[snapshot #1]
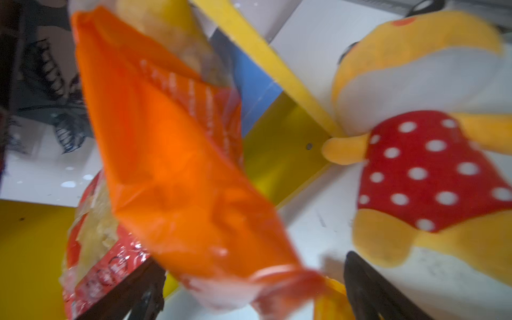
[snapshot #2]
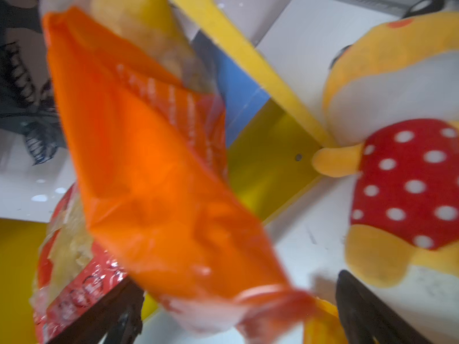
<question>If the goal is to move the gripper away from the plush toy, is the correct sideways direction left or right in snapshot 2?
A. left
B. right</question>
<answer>A</answer>
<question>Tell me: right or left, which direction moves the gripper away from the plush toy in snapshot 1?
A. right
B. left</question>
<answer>B</answer>
